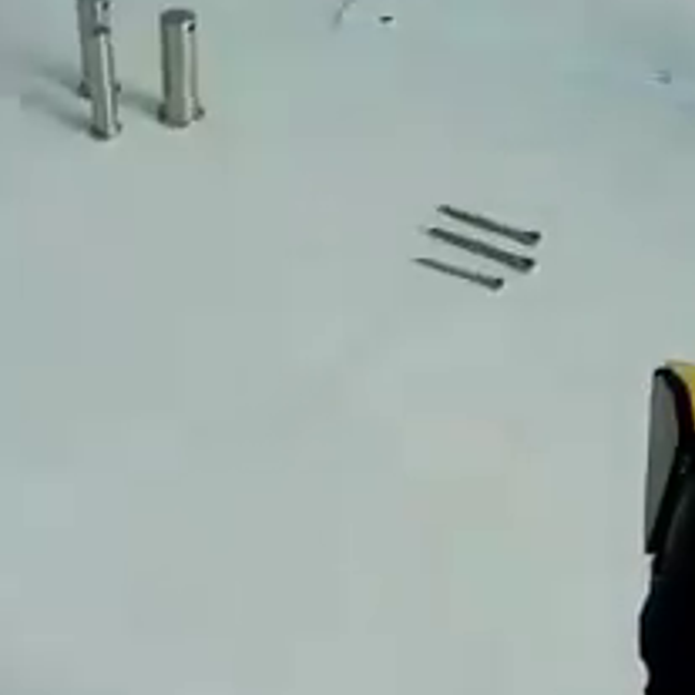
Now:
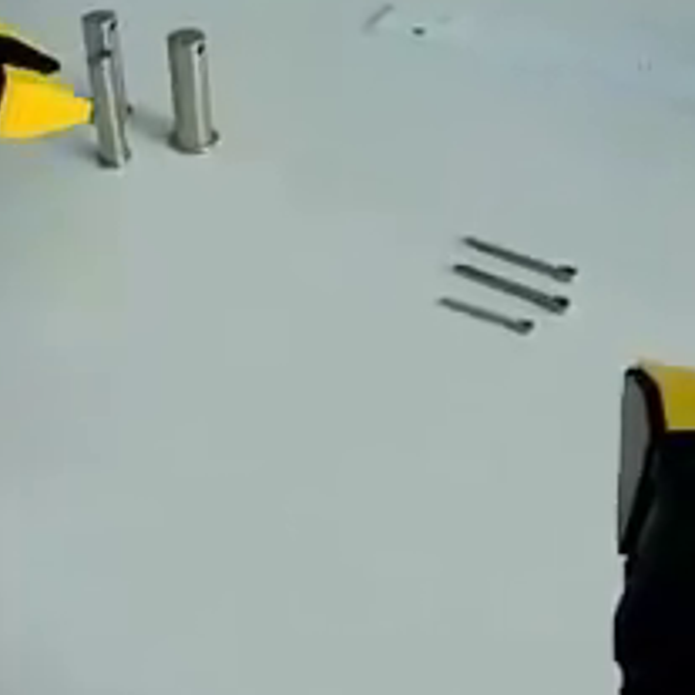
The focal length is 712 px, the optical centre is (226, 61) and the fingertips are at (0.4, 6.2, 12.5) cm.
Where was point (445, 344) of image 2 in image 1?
[419, 307]
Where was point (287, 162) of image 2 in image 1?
[268, 137]
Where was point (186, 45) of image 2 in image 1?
[177, 24]
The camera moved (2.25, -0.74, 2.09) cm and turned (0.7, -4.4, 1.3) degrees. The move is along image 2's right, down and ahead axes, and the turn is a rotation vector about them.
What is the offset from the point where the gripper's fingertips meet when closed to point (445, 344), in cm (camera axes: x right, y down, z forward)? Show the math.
Match in image 1: (419, 307)
Lens distortion: too large to triangulate
Depth by eye ≈ 24.7 cm
Right of the camera ≈ 8.3 cm
Down from the camera ≈ 10.8 cm
Offset = (right, down, depth) − fingertips = (8.3, 10.8, 24.7) − (0.4, 6.2, 12.5) = (7.9, 4.6, 12.2) cm
Between the fingers? no
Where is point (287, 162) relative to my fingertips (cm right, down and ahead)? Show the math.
Match in image 1: (268, 137)
Lens distortion: small
With the camera's turn undone = (268, 137) rotated by (-0.7, 4.4, -1.3) degrees = (325, 145)
Shift in x = 325 − 287 = 38 px
Pixels from centre = 325 − 226 = 99 px
Depth = (focal length × move right − pixels from centre × move ahead) ÷ shift = (712 × 2.25 − 99 × 2.09) ÷ 38 = (1602 − 206.91) ÷ 38 = 1395.09 ÷ 38 = 36.7 cm
Right of the camera = (x − centre x) × depth ÷ focal length = (287 − 226) × 36.7 ÷ 712 = 3.1 cm
Down from the camera = (y − centre y) × depth ÷ focal length = (162 − 61) × 36.7 ÷ 712 = 5.2 cm
Offset = (right, down, depth) − fingertips = (3.1, 5.2, 36.7) − (0.4, 6.2, 12.5) = (2.7, -1.0, 24.2) cm
Between the fingers? no
